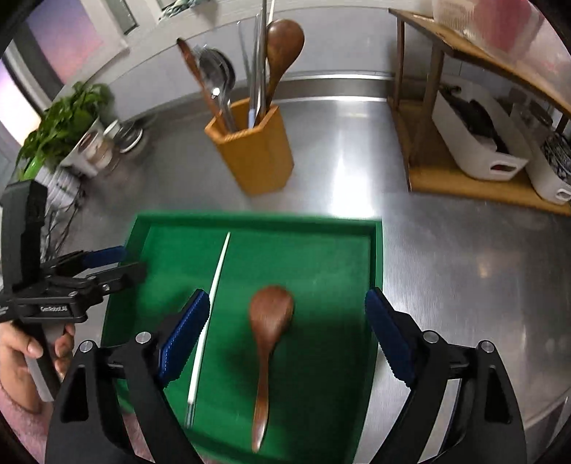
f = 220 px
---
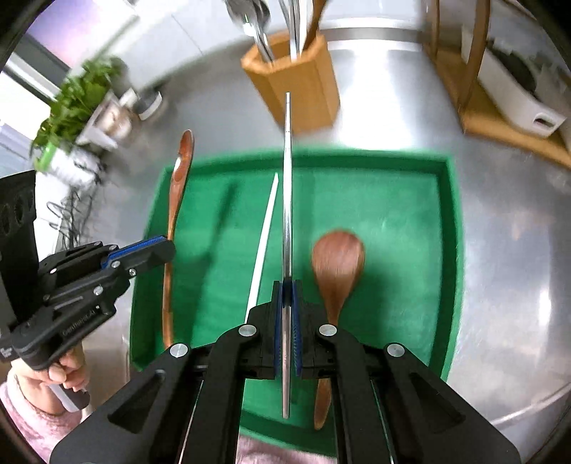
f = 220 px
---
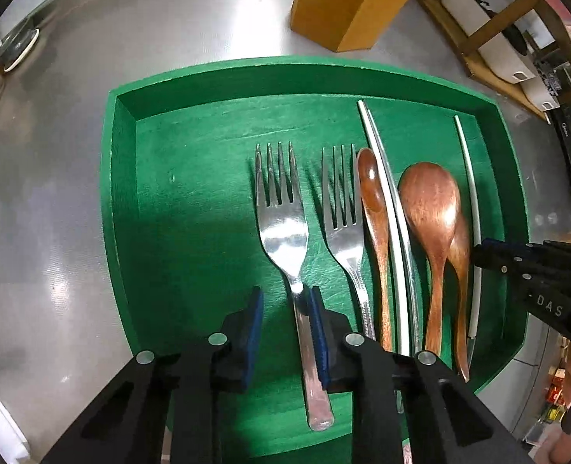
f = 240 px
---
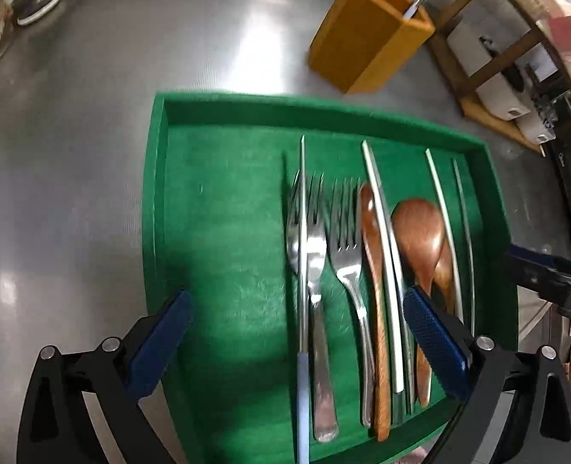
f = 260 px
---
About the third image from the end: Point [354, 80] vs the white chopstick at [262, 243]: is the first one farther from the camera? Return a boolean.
True

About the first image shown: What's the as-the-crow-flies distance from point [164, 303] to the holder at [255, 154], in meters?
0.21 metres.

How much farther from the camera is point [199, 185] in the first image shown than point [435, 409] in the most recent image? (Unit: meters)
0.16 metres.

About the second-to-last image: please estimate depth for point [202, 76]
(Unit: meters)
0.10 metres.

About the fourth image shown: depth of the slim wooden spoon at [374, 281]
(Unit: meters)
0.17 metres.

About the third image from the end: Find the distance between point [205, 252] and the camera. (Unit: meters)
0.23 metres.

